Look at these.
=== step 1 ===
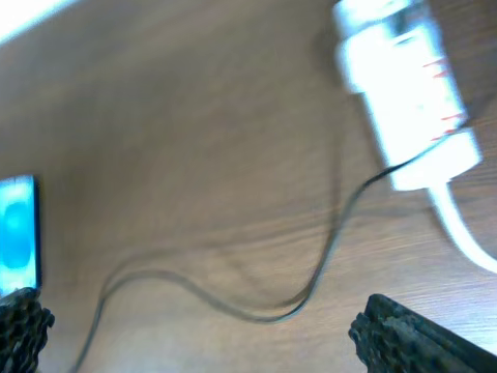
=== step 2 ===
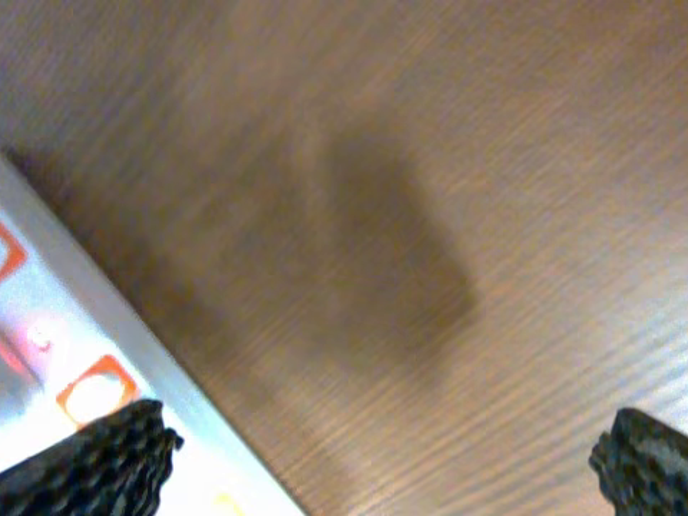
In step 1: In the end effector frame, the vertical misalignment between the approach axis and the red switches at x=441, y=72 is four centimetres up.
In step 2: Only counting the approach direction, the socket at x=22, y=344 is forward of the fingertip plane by five centimetres.
